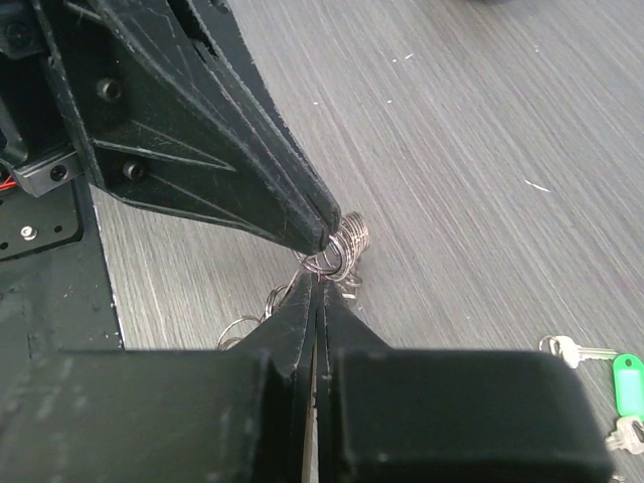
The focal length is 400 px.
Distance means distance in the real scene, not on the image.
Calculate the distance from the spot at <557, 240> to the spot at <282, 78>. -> 296 mm
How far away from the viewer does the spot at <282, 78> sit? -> 389 mm
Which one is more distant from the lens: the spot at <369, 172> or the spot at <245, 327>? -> the spot at <369, 172>
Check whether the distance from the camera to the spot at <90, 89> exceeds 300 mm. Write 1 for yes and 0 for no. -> 0
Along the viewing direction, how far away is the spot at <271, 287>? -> 308 mm
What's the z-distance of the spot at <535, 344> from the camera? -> 301 mm
